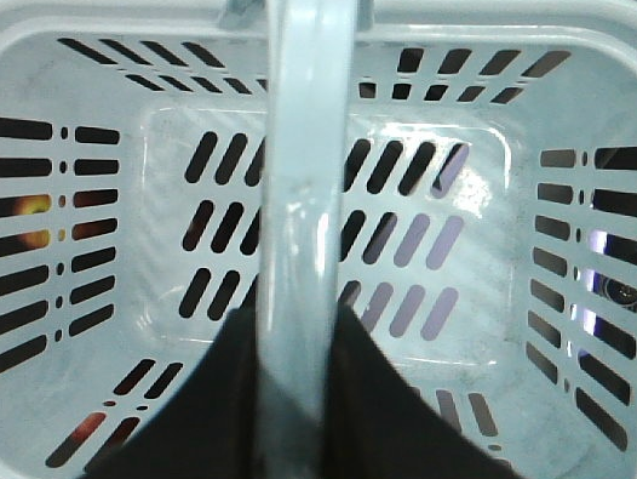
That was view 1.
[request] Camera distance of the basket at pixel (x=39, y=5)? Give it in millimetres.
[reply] 201 mm
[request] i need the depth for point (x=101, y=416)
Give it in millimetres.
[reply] 277 mm
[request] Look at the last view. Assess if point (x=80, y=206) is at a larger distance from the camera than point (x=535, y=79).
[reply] yes
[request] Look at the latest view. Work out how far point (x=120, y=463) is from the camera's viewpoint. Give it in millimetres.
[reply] 69 mm
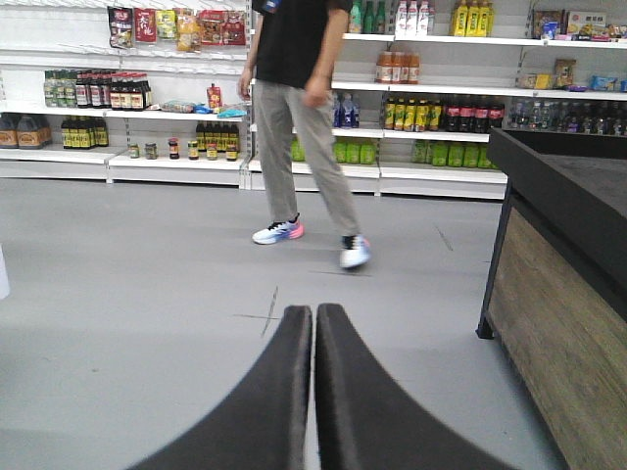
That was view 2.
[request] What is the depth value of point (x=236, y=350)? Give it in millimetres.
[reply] 1626 mm
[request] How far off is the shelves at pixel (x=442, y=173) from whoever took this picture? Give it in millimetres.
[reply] 3257 mm
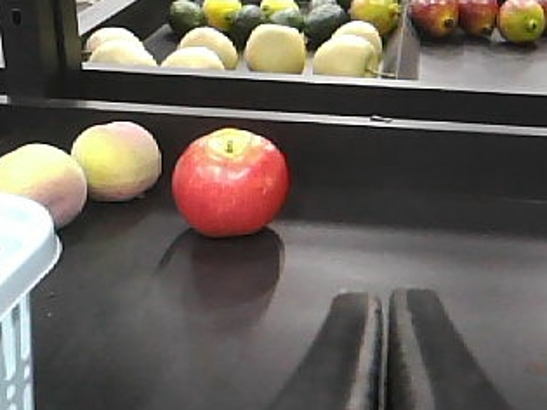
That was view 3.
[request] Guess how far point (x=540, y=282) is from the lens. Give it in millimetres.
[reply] 690 mm
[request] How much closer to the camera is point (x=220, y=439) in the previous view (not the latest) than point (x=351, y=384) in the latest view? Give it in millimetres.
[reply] 27 mm
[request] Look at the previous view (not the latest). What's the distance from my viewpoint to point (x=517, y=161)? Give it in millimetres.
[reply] 1340 mm
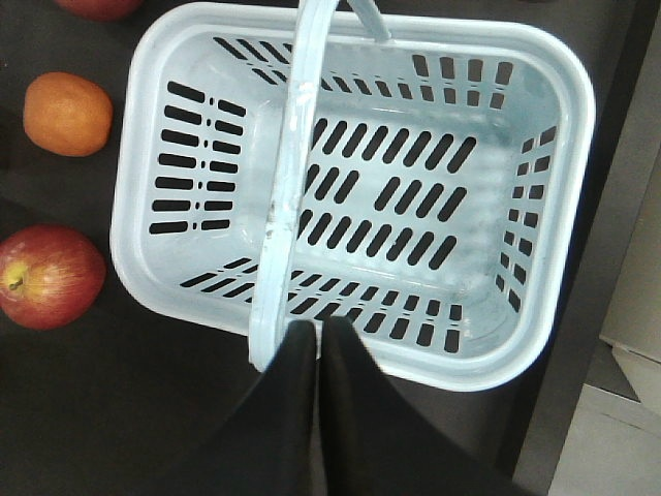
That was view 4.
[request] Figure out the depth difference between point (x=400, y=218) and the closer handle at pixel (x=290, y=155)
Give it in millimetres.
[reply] 230 mm
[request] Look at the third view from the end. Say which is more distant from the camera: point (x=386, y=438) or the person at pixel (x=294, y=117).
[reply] the person at pixel (x=294, y=117)
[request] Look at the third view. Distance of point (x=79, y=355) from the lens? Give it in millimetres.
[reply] 621 mm
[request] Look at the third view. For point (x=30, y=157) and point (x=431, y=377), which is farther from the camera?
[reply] point (x=30, y=157)
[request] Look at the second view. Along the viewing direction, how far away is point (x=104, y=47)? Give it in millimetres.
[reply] 3363 mm
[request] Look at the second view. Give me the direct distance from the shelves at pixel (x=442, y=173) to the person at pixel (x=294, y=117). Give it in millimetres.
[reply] 1543 mm
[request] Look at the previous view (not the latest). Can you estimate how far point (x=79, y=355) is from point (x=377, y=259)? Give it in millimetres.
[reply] 251 mm
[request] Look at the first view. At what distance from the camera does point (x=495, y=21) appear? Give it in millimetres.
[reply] 193 mm
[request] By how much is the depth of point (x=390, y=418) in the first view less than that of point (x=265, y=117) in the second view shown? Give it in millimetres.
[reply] 2108 mm
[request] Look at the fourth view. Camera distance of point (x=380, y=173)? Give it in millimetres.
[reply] 427 mm
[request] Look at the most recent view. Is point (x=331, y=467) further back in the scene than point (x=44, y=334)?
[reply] no
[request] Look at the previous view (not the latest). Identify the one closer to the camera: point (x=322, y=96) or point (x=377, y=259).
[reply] point (x=377, y=259)
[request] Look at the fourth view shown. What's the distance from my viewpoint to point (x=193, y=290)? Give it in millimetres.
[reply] 336 mm
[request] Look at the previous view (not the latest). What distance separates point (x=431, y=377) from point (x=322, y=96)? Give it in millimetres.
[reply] 861 mm
